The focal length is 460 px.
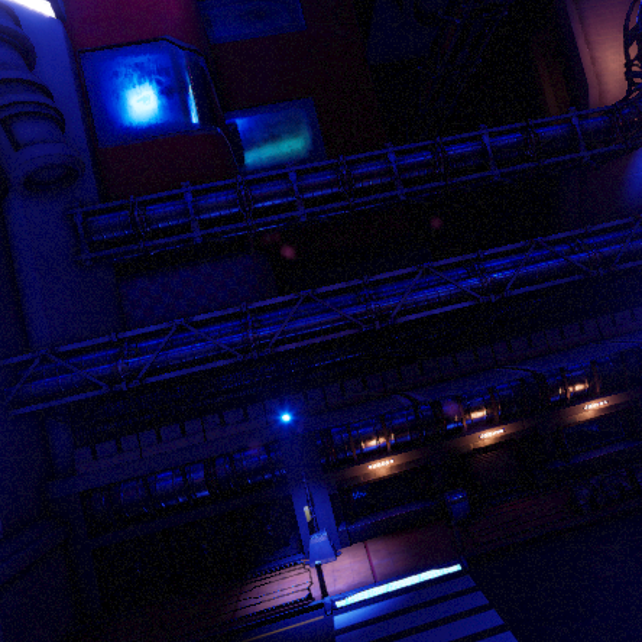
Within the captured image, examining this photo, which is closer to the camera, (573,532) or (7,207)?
(573,532)

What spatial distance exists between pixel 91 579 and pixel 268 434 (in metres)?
8.64

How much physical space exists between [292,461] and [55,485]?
30.5 ft

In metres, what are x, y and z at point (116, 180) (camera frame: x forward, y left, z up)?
(24.62, 10.33, 7.22)

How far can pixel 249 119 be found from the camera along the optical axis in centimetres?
3337

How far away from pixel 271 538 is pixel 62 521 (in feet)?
26.7

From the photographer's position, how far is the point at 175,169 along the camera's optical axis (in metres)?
24.7

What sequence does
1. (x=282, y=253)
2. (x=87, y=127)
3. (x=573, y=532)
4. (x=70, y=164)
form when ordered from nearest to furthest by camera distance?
1. (x=573, y=532)
2. (x=70, y=164)
3. (x=87, y=127)
4. (x=282, y=253)

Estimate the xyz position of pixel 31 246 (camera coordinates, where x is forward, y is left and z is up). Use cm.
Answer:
(2094, 1229, 320)

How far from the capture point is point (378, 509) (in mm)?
19960

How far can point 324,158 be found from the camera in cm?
3321

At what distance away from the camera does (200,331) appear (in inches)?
723

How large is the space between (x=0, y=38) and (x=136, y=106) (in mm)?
7166

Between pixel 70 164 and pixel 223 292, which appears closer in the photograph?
pixel 70 164

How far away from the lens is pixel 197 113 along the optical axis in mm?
25359

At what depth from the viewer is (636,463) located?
16.3m

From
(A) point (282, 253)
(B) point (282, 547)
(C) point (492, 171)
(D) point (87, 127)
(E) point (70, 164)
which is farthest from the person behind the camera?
(A) point (282, 253)

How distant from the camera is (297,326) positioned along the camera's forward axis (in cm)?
1860

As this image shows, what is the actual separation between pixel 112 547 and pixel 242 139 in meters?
26.1

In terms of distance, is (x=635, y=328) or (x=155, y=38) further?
(x=155, y=38)

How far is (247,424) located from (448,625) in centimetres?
1042

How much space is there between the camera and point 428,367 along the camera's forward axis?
19952 mm

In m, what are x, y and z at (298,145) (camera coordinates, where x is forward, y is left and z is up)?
(33.27, 1.45, 12.56)
